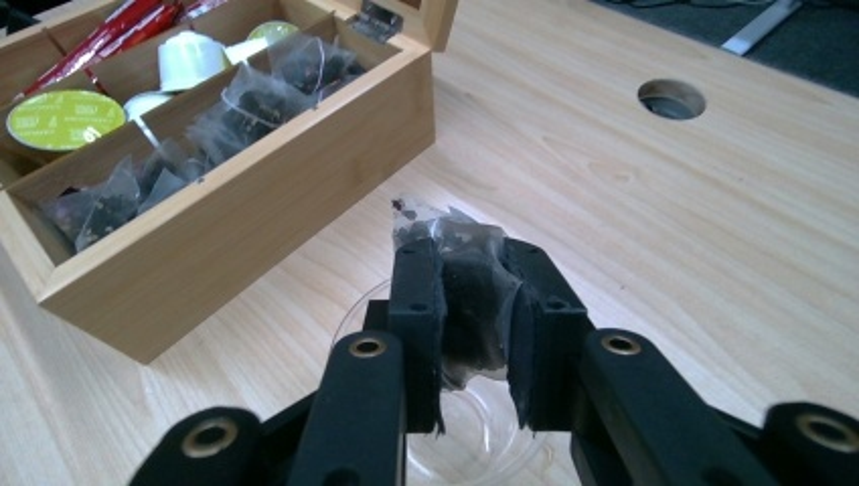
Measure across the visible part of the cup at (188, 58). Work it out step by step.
Real size ≈ 4.0 cm
Opposite edges: (161, 72), (219, 43)
Apparent size = √((219 − 161)² + (72 − 43)²) = 65 px
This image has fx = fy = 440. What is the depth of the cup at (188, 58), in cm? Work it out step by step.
Distance from the camera = focal length × real size ÷ apparent size = 440 × 4.0 ÷ 65 = 27.1 cm
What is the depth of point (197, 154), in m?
0.253
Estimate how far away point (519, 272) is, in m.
0.087
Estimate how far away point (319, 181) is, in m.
0.256
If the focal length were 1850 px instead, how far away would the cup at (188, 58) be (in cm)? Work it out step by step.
Distance from the camera = focal length × real size ÷ apparent size = 1850 × 4.0 ÷ 65 = 113.8 cm
